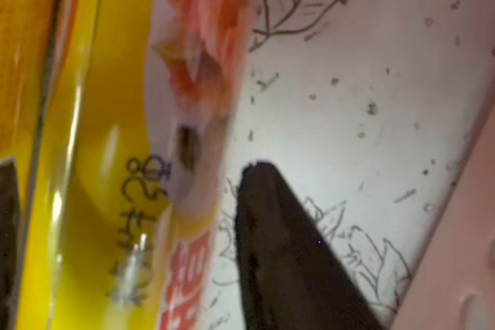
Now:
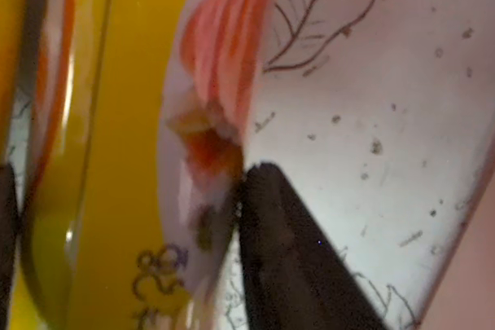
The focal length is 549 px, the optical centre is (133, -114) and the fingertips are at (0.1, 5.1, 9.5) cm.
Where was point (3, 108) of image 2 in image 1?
[41, 42]
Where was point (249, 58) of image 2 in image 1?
[232, 3]
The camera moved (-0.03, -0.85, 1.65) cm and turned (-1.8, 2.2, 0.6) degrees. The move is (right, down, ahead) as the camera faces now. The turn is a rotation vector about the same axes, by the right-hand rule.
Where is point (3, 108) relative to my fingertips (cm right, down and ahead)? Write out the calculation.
Same point in image 1: (41, 42)
Lens distortion: small
With the camera's turn undone = (41, 42) rotated by (1.8, -2.2, -0.6) degrees = (22, 26)
Shift in y = 26 - 108 = -82 px
Pixels from centre = 26 - (-114) = 140 px
Depth = (focal length * move down - pixels from centre * move ahead) / shift = (549 * (-0.85) - 140 * 1.65) / (-82) = (-466.65 - 231) / (-82) = -697.65 / (-82) = 8.5 cm
Right of the camera: about -2.0 cm
Down from the camera: about 3.2 cm
Offset = (right, down, depth) - fingertips = (-2.0, 3.2, 8.5) - (0.1, 5.1, 9.5) = (-2.1, -1.9, -1.0) cm
Between the fingers? no
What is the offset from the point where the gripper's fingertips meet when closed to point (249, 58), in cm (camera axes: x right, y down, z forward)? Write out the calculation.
Same point in image 1: (232, 3)
Lens distortion: small
With the camera's turn undone = (232, 3) rotated by (1.8, -2.2, -0.6) degrees = (211, -16)
Shift in y = -16 - 58 = -74 px
Pixels from centre = -16 - (-114) = 98 px
Depth = (focal length * move down - pixels from centre * move ahead) / shift = (549 * (-0.85) - 98 * 1.65) / (-74) = (-466.65 - 161.7) / (-74) = -628.35 / (-74) = 8.5 cm
Right of the camera: about 1.8 cm
Down from the camera: about 2.5 cm
Offset = (right, down, depth) - fingertips = (1.8, 2.5, 8.5) - (0.1, 5.1, 9.5) = (1.7, -2.6, -1.0) cm
Between the fingers? no
